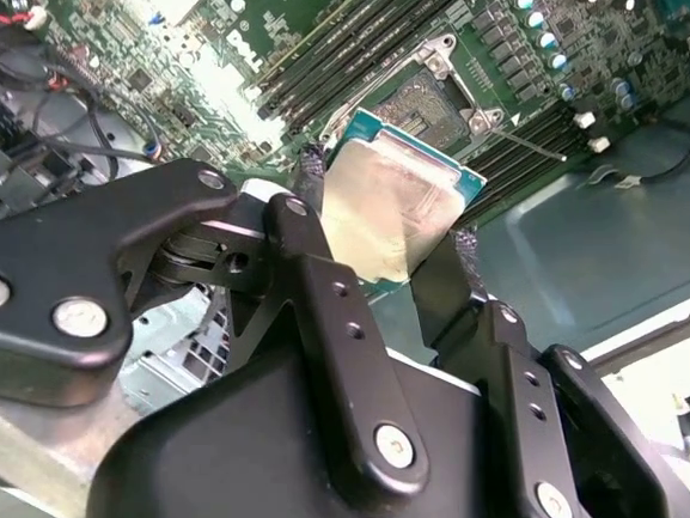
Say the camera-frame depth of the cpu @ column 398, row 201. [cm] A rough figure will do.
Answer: around 14 centimetres
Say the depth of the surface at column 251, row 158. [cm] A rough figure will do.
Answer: around 32 centimetres
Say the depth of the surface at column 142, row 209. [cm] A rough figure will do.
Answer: around 8 centimetres
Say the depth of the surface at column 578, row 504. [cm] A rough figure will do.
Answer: around 7 centimetres
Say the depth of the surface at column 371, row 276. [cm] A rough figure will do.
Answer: around 16 centimetres
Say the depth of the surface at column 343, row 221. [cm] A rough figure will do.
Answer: around 15 centimetres
